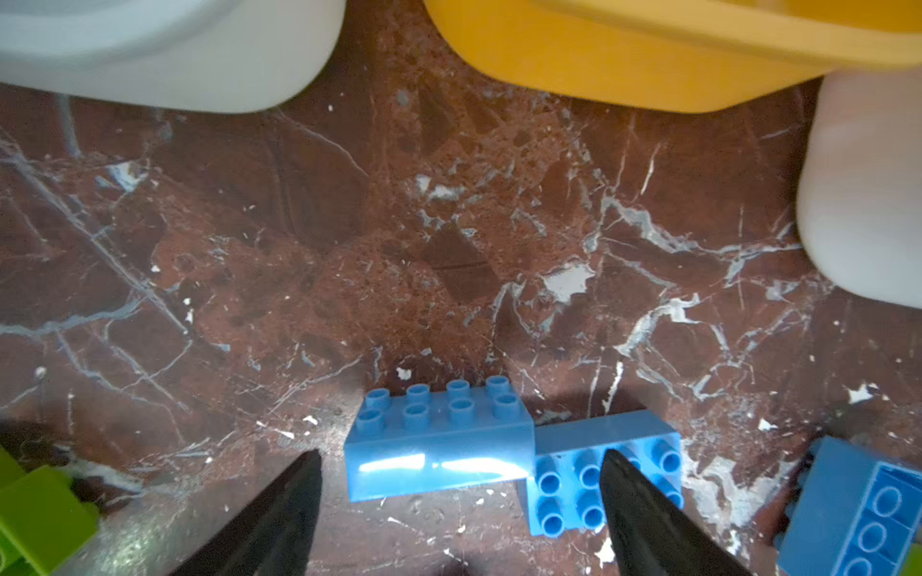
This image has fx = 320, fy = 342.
left or right: which way does the blue lego at (427, 440) go to reach the yellow tub at (667, 63)? Answer in JSON.
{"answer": "right"}
Right or left — which way should the gripper go to line up with the blue brick at (562, 498)? Answer in JSON.
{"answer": "right"}
Which way does the blue brick at (562, 498) have to go in the picture to reach the yellow tub at (667, 63)? Up or down? Answer in JSON.
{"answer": "up"}
To head to the yellow tub at (667, 63), should the blue lego at (427, 440) move down or up in the image? Answer in JSON.
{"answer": "up"}
Quick check: if the gripper pushes 2 cm straight ahead, do the fingertips stop short of the yellow tub at (667, 63)? Answer in JSON.
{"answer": true}
If the robot picked up the blue brick at (562, 498) and set it down at the yellow tub at (667, 63), would the object move farther from the camera or closer to the camera? Answer in JSON.
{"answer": "closer"}
